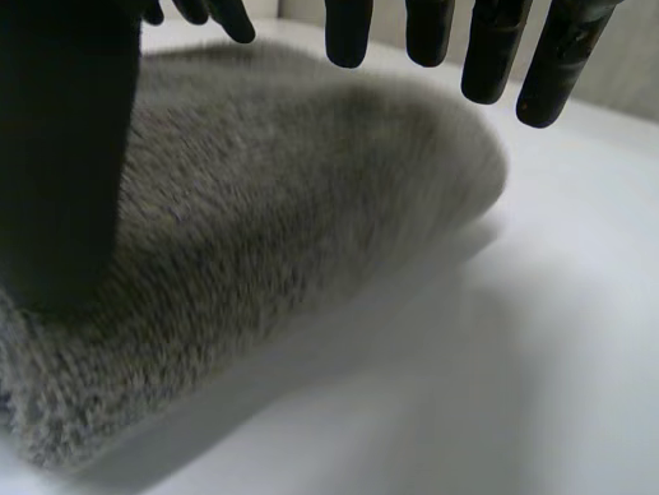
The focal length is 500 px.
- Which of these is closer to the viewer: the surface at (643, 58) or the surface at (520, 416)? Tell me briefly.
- That's the surface at (520, 416).
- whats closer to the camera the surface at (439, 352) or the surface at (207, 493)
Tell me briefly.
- Pretty sure it's the surface at (207, 493).
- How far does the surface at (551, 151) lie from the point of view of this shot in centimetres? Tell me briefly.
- 44.1cm from the camera.
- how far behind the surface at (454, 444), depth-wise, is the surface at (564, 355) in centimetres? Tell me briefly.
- About 4.2cm.
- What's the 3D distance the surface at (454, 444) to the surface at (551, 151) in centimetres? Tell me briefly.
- Estimated: 32.9cm.
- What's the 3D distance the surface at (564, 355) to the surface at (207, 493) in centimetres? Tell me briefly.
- Just about 17.0cm.
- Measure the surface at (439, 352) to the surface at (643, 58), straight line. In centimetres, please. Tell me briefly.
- That's roughly 49.3cm.
